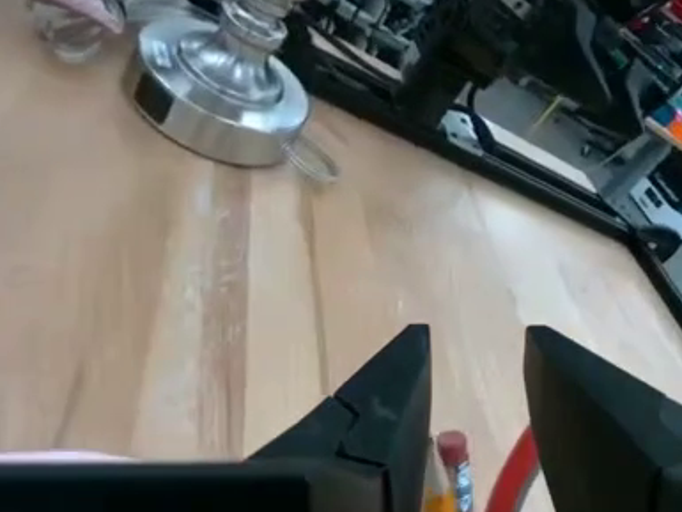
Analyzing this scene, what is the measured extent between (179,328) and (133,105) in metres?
0.18

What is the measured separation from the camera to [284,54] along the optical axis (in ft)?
1.71

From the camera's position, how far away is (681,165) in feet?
12.38

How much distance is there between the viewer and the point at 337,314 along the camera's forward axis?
0.35 meters

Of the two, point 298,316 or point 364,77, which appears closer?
point 298,316

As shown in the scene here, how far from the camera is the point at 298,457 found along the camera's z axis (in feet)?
0.20

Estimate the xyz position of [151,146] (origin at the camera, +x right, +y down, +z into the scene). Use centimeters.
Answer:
(-11.6, -6.9, 37.6)

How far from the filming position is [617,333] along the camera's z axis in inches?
20.96

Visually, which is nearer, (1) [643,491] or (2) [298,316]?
(1) [643,491]

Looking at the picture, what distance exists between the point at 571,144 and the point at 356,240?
393.4 cm

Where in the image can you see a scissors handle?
(516, 466)

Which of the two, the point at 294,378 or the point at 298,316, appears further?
the point at 298,316

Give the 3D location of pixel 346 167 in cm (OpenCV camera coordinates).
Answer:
(0.6, -7.4, 48.3)

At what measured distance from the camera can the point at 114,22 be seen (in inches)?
15.19

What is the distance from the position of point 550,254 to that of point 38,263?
466 millimetres

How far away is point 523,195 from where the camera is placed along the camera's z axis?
2.147 ft

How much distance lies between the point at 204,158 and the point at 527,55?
0.762ft

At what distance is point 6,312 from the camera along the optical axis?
25.4 cm
